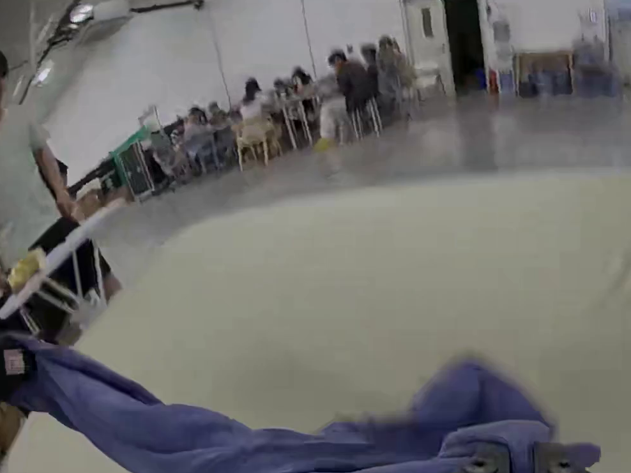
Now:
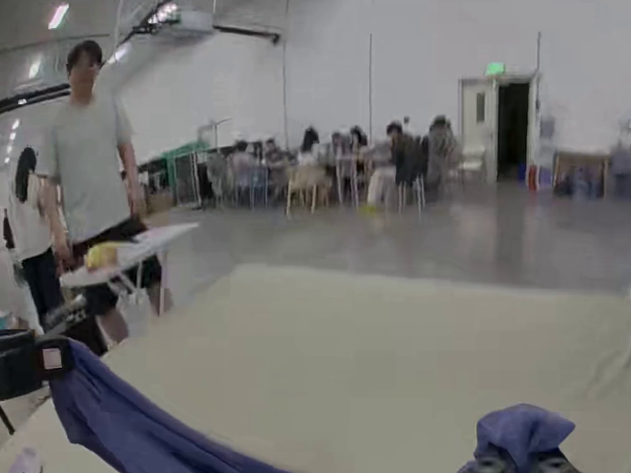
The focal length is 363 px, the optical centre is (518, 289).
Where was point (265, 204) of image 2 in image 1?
[217, 169]
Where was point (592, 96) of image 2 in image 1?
out of view
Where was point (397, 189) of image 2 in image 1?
[350, 118]
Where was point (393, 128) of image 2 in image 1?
[336, 57]
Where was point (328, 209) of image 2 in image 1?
[282, 156]
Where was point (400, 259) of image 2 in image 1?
[362, 188]
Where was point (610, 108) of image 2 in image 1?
[567, 4]
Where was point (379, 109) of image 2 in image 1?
[319, 45]
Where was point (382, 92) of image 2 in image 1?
[319, 30]
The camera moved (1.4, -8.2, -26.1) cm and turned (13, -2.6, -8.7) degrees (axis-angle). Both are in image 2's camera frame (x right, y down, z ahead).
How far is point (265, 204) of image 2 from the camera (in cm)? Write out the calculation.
Match in image 1: (217, 169)
Lens distortion: too large to triangulate
Depth ~ 530.3 cm
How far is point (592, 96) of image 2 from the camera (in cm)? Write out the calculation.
Match in image 1: out of view, so can't triangulate
Depth ~ 600.3 cm
